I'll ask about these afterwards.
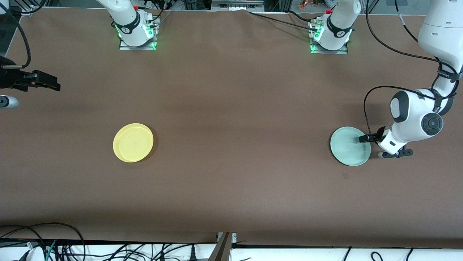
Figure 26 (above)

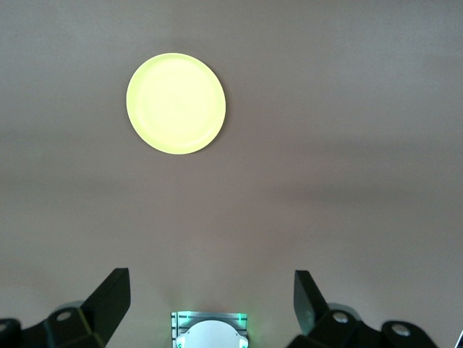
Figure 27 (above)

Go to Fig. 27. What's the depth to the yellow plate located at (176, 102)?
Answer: About 53.7 centimeters from the camera.
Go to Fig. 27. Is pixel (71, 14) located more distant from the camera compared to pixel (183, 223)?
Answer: no
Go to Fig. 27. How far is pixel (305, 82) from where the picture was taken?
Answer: Pixel (305, 82) sits about 52.8 centimeters away.
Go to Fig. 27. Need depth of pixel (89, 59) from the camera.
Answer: Close to 51.2 centimeters.
